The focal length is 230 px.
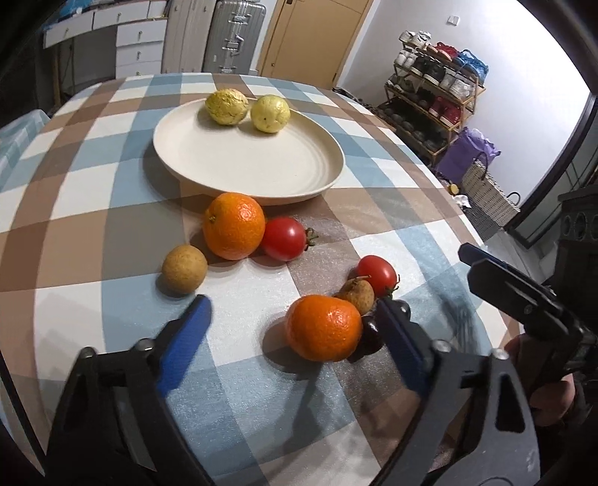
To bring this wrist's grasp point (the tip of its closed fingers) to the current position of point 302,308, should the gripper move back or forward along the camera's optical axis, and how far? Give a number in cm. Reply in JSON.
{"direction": "back", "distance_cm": 2.0}

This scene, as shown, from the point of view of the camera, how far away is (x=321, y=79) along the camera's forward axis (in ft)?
6.923

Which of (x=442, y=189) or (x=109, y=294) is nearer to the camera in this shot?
(x=109, y=294)

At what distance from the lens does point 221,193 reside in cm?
15.1

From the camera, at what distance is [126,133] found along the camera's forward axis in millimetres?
200

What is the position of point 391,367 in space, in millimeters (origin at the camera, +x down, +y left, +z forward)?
(95, -70, 133)

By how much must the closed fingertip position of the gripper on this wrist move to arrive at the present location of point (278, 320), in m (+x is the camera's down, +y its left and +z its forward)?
(0.019, 0.009, 0.005)

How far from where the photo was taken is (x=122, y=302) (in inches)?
4.24

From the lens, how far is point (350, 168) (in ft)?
0.904

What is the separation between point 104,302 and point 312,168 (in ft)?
0.741

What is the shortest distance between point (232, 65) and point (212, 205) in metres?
1.675

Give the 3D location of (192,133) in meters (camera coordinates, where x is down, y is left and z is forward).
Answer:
(-0.112, 0.111, 0.220)

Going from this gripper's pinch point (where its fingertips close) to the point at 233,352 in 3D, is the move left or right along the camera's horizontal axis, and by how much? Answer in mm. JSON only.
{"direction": "left", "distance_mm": 34}

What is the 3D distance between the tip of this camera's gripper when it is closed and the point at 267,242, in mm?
38

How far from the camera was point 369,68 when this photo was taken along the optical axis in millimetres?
1813

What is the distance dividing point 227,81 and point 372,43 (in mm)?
2309

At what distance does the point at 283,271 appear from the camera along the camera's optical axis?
0.519 ft

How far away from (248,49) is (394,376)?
1.802 metres

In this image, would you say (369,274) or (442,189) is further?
(442,189)

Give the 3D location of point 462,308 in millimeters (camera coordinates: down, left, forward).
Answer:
(80, -183, 190)

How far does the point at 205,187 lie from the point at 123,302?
9.5 centimetres

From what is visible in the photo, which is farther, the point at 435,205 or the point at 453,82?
the point at 453,82

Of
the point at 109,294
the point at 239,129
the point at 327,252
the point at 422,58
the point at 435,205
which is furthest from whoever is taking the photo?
the point at 422,58

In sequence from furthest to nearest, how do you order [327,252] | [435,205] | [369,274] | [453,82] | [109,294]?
[453,82]
[435,205]
[327,252]
[369,274]
[109,294]

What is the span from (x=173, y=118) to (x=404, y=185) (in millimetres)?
314

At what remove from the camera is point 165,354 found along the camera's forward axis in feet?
0.201

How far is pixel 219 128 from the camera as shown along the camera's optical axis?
0.243 meters
